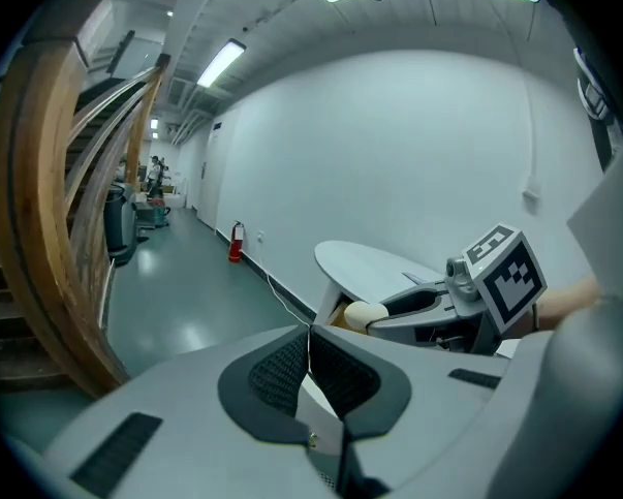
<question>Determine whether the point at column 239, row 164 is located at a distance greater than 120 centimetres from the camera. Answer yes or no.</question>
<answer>yes</answer>
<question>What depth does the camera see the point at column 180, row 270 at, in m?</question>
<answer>About 1.323 metres from the camera.</answer>
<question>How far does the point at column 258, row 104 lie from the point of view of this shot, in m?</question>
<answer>Depth: 1.507 metres.</answer>
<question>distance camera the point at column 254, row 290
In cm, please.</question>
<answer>The camera is 143.7 centimetres from the point at column 254, row 290.</answer>
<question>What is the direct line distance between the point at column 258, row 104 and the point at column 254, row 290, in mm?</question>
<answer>Estimated: 2251 millimetres.</answer>
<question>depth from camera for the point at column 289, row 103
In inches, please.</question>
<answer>It's roughly 47.3 inches from the lens.</answer>
